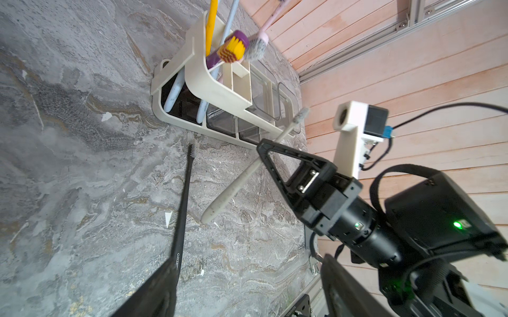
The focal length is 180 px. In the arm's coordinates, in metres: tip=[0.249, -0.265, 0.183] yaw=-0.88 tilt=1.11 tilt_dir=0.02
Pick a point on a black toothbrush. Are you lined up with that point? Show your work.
Black toothbrush: pixel (177, 248)
Spot straight below the gripper: (130, 242)
Offset right in the image ~ 0.056 m
Offset up in the image ~ -0.010 m
Image right, in the arm's axes = (cos(yaw), sin(yaw)) = (cos(-0.88), sin(-0.88)) = (0.637, -0.771)
Image up, in the arm's axes = (-sin(yaw), cos(yaw)) = (0.771, 0.637)
Move = offset right * image right + offset up * image up = 0.056 * (0.637, -0.771) + (-0.010) * (0.771, 0.637) = (0.028, -0.050) m
Goal = tip + move = (0.249, -0.265) + (0.028, -0.050) = (0.277, -0.315) m
Distance to move = sqrt(0.028**2 + (-0.050)**2) = 0.057 m
Lined up (within 0.02 m)? 0.057 >= 0.02, so no
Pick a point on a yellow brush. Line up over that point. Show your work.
Yellow brush: pixel (212, 12)
Spot straight below the gripper: (130, 242)
Offset right in the image ~ -0.014 m (measured in the arm's xy plane; from this camera angle, the point appears right of the landing spot)
Offset up in the image ~ 0.187 m
Image right, in the arm's axes = (cos(yaw), sin(yaw)) = (cos(-0.88), sin(-0.88)) = (0.637, -0.771)
Image up, in the arm's axes = (-sin(yaw), cos(yaw)) = (0.771, 0.637)
Move = offset right * image right + offset up * image up = -0.014 * (0.637, -0.771) + 0.187 * (0.771, 0.637) = (0.135, 0.130) m
Goal = tip + move = (0.249, -0.265) + (0.135, 0.130) = (0.384, -0.135) m
Distance to move = sqrt(0.135**2 + 0.130**2) = 0.187 m
Lined up before moving (within 0.02 m)? 0.187 >= 0.02, so no
